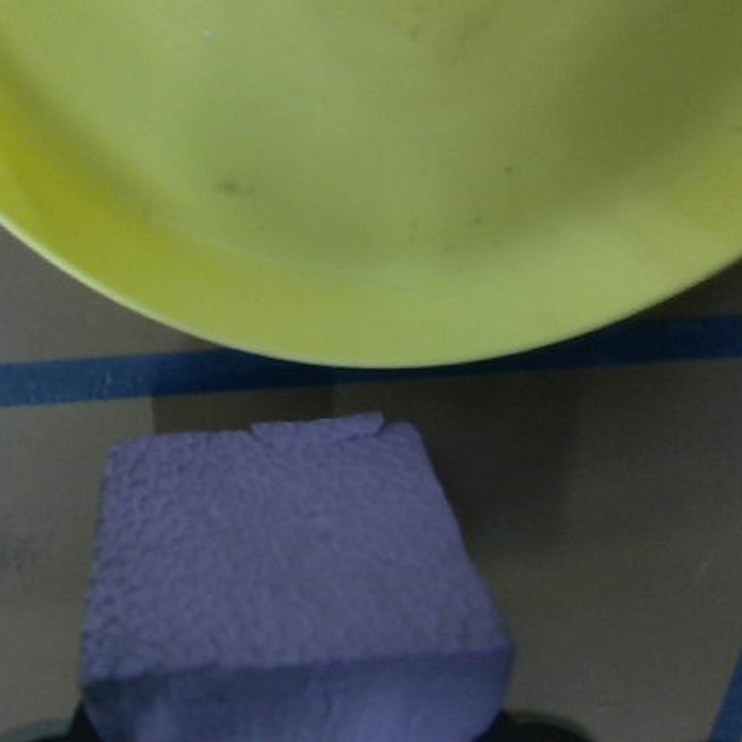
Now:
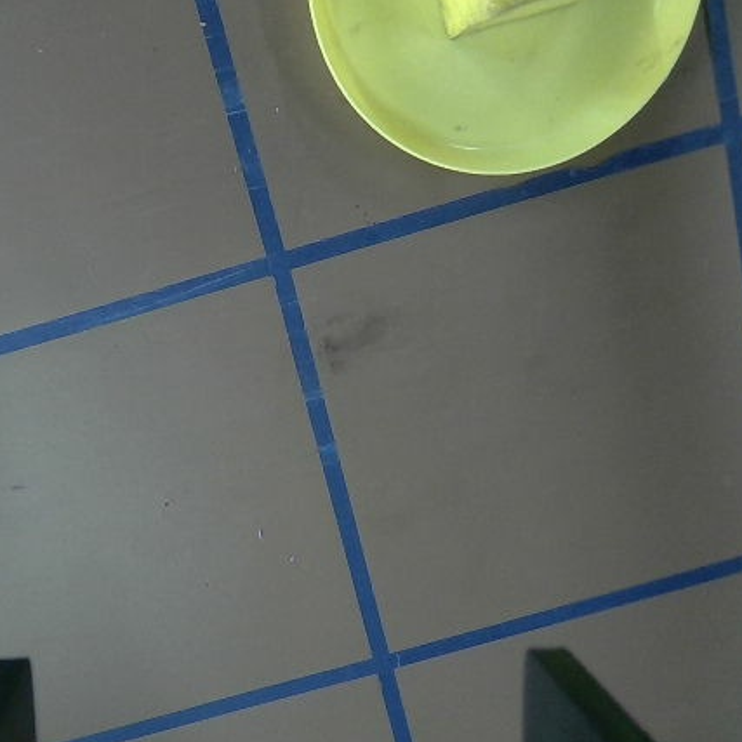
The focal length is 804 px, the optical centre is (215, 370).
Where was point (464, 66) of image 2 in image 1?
[278, 11]
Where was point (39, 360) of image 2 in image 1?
out of view
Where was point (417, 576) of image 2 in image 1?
out of view
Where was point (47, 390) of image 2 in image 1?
out of view
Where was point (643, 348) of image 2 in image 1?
[531, 682]
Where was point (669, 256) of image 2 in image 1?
[646, 544]
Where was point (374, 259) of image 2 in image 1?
out of view
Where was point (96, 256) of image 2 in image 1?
out of view
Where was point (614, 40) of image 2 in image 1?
[719, 42]
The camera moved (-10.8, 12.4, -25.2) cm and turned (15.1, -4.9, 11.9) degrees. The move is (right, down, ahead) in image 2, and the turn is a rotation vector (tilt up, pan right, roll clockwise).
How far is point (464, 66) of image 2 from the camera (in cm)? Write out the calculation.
Same point in image 1: (278, 11)
Lens distortion: small
Without the rotation = (278, 11) rotated by (-15.1, 4.9, -11.9) degrees = (291, 229)
Shift in x = 291 - 464 = -173 px
Pixels from centre = 291 - 215 = 76 px
Depth = (focal length * move right - pixels from centre * move ahead) / shift = (804 * (-10.8) - 76 * (-25.2)) / (-173) = (-8683.2 - (-1915.2)) / (-173) = -6768 / (-173) = 39.1 cm
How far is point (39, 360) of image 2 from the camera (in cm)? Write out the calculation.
Same point in image 1: out of view, so can't triangulate
Depth by eye: about 42.0 cm
